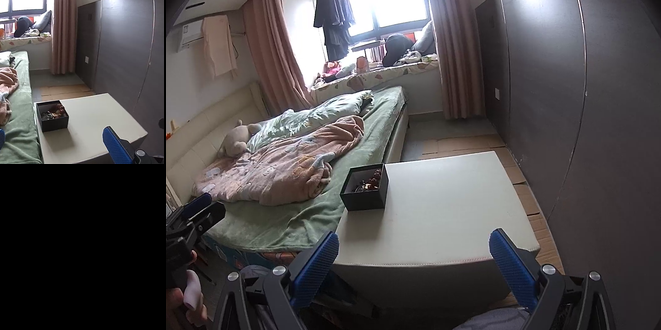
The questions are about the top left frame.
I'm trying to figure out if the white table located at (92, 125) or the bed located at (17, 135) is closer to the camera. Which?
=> The bed.
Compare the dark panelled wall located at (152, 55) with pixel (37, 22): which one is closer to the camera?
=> The dark panelled wall located at (152, 55).
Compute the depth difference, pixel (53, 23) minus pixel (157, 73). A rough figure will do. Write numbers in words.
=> Eight hundred ninety-nine millimetres.
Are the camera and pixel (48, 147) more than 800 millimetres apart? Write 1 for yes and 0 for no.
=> 0
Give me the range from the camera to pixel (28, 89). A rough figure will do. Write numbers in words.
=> Seven hundred twenty-nine millimetres.
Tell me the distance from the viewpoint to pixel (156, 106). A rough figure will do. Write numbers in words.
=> Seven hundred eighty-four millimetres.
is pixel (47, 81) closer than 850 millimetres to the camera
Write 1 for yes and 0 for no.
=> 0
